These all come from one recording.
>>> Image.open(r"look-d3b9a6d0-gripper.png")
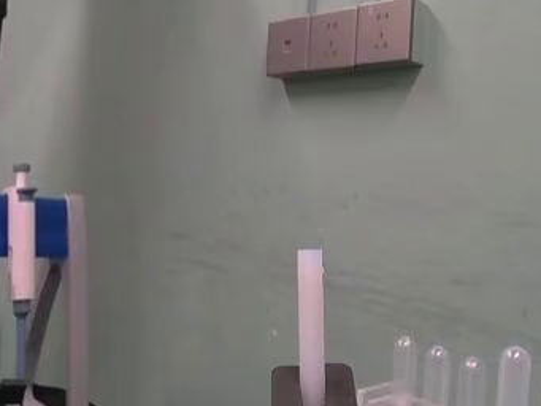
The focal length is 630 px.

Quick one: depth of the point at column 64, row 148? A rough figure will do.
about 150 cm

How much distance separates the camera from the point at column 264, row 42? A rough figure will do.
about 104 cm

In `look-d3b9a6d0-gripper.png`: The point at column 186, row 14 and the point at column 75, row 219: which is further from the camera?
the point at column 186, row 14

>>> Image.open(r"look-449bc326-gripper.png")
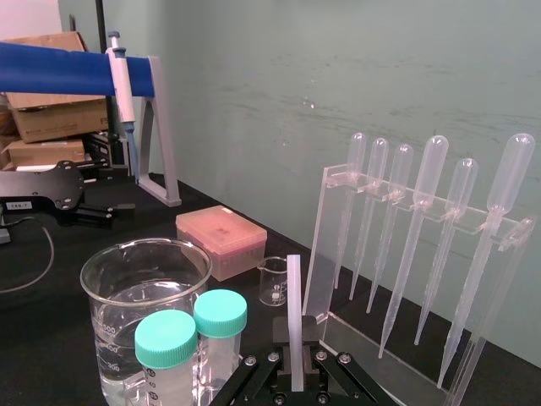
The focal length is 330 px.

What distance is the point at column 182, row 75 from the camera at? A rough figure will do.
about 121 cm

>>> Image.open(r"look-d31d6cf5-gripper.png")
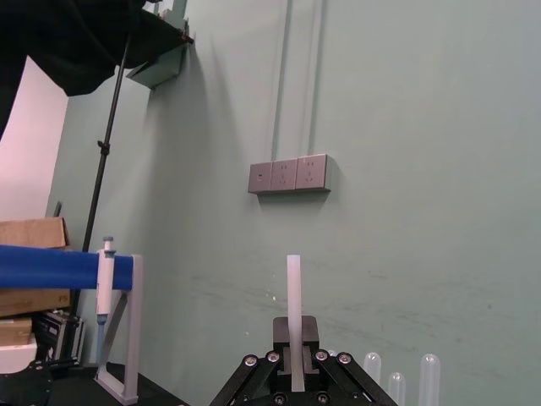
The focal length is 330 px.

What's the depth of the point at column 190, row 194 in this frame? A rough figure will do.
about 124 cm

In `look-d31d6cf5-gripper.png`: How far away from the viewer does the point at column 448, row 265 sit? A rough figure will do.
about 64 cm

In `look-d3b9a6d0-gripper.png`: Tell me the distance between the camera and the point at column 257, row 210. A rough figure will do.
about 103 cm

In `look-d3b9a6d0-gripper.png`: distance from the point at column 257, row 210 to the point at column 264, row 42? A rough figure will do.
about 28 cm

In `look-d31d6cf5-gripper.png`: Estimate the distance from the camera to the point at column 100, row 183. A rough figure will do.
about 113 cm

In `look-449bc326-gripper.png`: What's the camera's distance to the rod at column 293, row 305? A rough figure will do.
about 16 cm

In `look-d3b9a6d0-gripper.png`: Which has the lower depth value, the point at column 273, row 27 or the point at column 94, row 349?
the point at column 273, row 27

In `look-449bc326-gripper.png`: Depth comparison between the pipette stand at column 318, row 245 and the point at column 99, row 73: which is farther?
the point at column 99, row 73

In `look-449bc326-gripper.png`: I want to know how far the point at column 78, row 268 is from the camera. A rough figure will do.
about 44 cm

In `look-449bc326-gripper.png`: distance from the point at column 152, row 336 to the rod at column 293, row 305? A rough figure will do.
about 8 cm

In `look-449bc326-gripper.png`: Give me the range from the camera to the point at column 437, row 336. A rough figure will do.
about 38 cm

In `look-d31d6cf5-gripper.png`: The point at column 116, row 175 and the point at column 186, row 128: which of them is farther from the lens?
the point at column 116, row 175

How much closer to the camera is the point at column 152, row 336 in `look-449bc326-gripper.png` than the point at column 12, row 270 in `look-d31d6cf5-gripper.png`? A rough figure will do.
35 cm

